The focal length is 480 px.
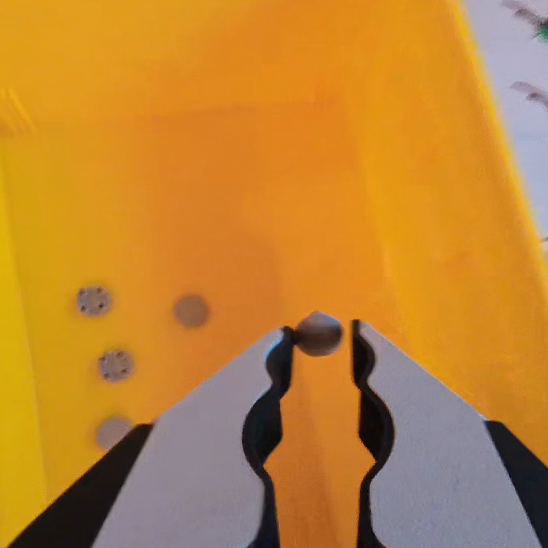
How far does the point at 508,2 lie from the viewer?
34.1cm

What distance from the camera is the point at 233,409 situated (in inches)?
3.80

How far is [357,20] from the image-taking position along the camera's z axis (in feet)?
0.840

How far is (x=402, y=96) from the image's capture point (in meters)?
0.231

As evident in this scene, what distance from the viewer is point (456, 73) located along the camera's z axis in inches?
7.53

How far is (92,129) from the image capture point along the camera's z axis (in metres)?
0.284

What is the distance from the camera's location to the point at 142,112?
0.934 ft

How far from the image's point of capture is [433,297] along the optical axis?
21.5cm

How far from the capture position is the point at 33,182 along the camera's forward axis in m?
0.271
